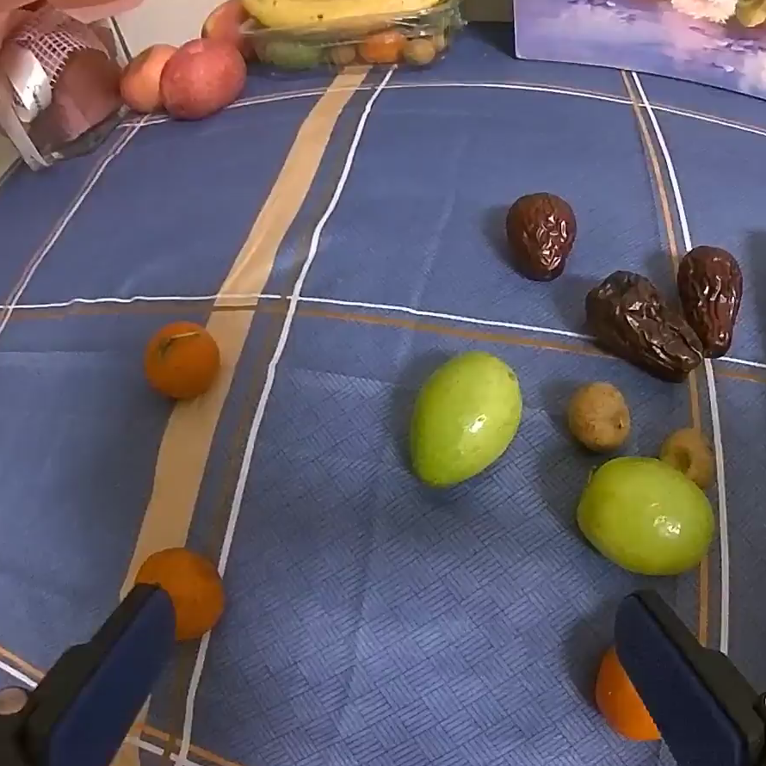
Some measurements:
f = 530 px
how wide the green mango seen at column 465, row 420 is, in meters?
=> 0.037
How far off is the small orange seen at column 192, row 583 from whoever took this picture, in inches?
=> 6.9
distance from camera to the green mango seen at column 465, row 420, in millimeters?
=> 181
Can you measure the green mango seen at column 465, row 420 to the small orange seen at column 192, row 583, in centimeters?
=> 11.3
